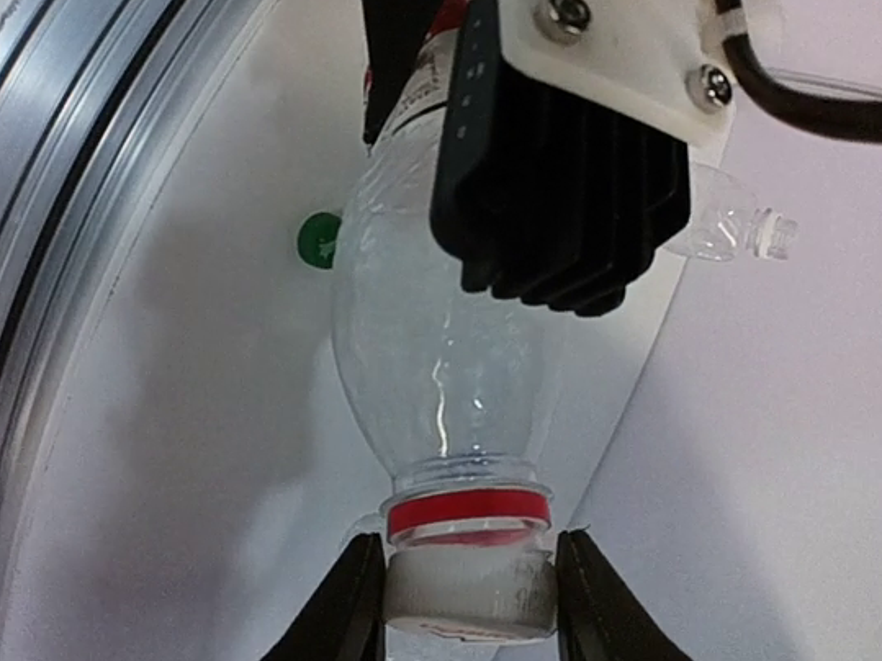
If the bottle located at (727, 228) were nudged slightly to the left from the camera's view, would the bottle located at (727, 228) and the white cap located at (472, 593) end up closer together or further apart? Closer together.
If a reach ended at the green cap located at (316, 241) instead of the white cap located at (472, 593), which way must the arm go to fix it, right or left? Right.
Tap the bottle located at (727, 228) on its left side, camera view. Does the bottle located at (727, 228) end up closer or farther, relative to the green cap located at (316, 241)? Farther.
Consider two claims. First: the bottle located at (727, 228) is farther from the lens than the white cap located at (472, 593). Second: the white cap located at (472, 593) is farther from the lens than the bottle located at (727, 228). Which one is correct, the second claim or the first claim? The first claim.
